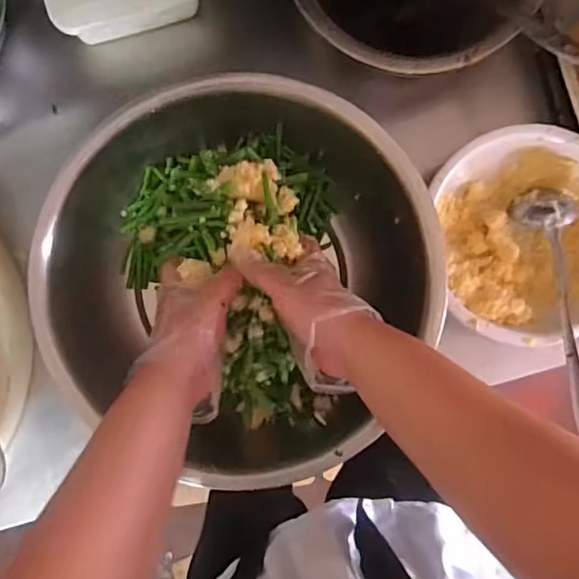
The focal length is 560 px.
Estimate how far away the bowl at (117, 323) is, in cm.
58.6
